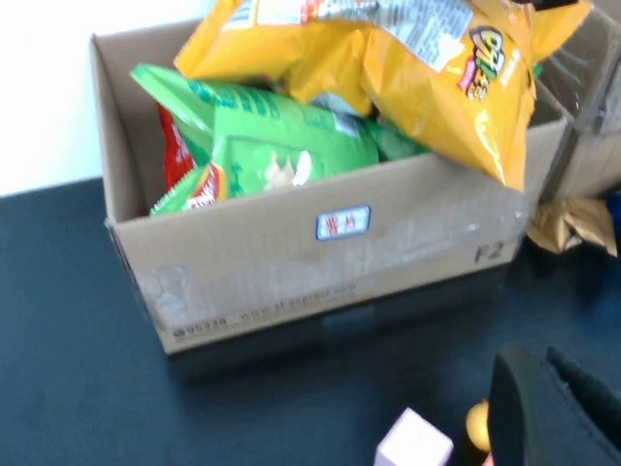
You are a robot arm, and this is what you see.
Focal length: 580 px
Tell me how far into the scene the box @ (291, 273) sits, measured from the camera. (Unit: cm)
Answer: 43.0 centimetres
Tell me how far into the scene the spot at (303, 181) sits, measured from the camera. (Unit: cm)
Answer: 39.4 centimetres
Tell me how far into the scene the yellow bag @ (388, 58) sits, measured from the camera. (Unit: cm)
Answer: 37.1 centimetres
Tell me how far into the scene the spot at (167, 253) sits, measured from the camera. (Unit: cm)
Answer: 37.2 centimetres
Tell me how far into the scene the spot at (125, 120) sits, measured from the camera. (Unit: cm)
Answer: 53.5 centimetres
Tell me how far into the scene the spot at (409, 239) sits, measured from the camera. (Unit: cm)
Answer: 44.4 centimetres
